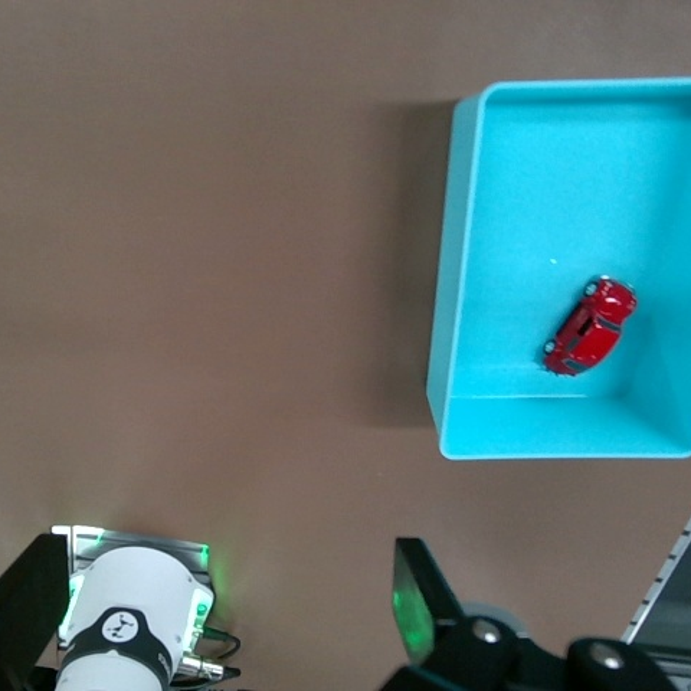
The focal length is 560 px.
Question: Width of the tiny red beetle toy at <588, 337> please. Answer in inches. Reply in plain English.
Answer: The estimated width of the tiny red beetle toy at <588, 337> is 1.9 in.

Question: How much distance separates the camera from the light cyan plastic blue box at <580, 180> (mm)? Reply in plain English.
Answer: The depth of the light cyan plastic blue box at <580, 180> is 514 mm.

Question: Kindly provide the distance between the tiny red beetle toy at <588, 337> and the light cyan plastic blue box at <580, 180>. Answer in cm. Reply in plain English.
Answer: A straight line from the tiny red beetle toy at <588, 337> to the light cyan plastic blue box at <580, 180> would be 14.9 cm long.

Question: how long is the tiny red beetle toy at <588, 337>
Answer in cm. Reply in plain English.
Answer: The longest visible dimension of the tiny red beetle toy at <588, 337> is 10.5 cm.

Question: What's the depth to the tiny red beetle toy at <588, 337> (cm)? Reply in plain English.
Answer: Relative to the camera, the tiny red beetle toy at <588, 337> sits at a depth of 54.0 cm.

